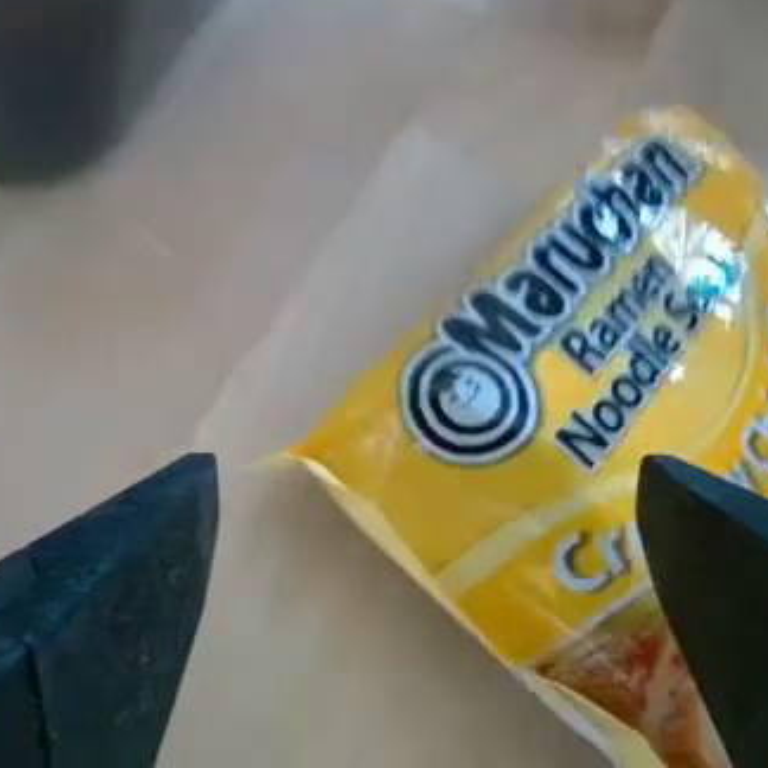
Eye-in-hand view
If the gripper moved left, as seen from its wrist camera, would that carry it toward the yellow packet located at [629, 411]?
No.

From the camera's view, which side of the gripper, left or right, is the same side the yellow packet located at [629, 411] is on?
Right.

